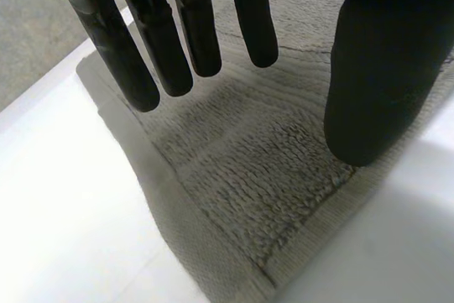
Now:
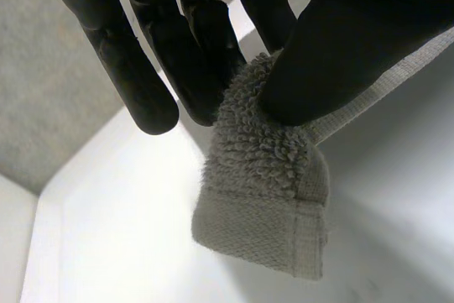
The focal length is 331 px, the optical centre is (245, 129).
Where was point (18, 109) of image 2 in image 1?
out of view
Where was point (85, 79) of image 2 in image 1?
out of view
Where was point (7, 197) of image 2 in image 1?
out of view
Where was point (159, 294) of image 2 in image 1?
[13, 273]
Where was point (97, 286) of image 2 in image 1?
out of view
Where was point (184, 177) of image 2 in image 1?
[77, 139]
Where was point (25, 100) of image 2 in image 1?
out of view
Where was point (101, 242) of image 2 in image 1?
out of view
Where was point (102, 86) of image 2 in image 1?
[15, 52]
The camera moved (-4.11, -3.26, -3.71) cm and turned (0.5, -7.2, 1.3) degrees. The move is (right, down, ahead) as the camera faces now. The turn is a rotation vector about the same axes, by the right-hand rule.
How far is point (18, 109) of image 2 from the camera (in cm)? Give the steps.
Match in image 1: out of view, so can't triangulate
Depth by eye ~ 55.4 cm
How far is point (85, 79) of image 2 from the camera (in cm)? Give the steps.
Match in image 1: out of view, so can't triangulate
Depth by eye ~ 58.7 cm
